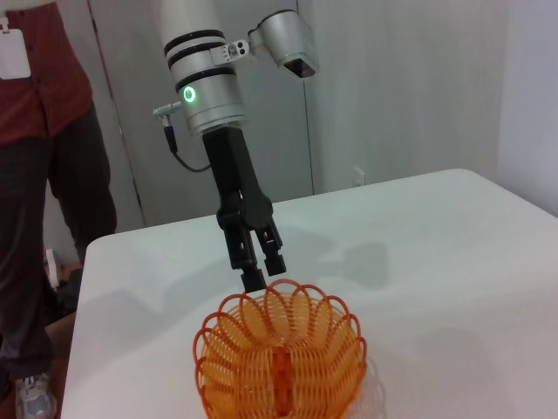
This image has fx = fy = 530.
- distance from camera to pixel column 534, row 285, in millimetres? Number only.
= 565
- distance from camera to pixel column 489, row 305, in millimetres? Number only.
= 538
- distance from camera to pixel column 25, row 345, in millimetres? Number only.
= 1307
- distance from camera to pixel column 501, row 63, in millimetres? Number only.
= 768
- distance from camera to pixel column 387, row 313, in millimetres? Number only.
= 535
